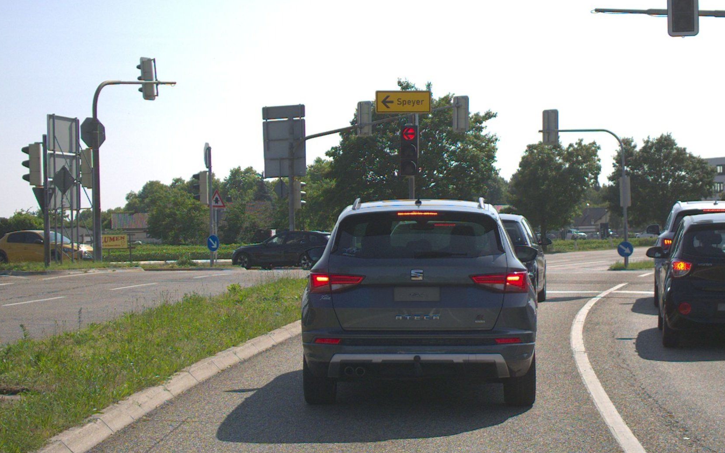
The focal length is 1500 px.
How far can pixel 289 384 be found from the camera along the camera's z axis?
1318cm

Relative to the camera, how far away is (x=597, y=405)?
1175 cm

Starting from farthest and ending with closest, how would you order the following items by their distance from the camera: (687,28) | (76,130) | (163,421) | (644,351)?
1. (76,130)
2. (687,28)
3. (644,351)
4. (163,421)

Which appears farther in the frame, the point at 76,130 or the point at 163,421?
the point at 76,130

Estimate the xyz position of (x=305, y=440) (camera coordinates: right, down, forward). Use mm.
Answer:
(-381, 1419, 10019)

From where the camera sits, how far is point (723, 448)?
9679 millimetres

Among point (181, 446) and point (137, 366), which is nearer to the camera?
point (181, 446)

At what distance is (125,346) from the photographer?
47.8 ft

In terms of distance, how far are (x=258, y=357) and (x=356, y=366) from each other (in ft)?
15.2

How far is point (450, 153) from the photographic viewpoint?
74308 millimetres

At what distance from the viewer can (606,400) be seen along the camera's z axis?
12032 mm

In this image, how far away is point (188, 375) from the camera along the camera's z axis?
42.7 ft

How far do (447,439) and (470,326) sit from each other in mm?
911

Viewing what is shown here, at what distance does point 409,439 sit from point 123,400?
7.41ft

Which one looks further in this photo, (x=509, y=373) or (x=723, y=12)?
(x=723, y=12)

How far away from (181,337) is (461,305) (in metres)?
5.81

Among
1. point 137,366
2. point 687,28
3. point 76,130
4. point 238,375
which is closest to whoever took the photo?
point 137,366

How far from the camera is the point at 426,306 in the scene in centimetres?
1088

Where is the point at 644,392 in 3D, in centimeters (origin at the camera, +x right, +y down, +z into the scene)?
(237, 139, 1259)

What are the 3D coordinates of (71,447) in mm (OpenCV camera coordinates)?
(-1775, 1335, 9101)

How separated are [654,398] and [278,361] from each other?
14.1 ft

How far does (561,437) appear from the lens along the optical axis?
1022 centimetres

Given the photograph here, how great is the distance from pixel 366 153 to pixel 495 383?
6320 centimetres
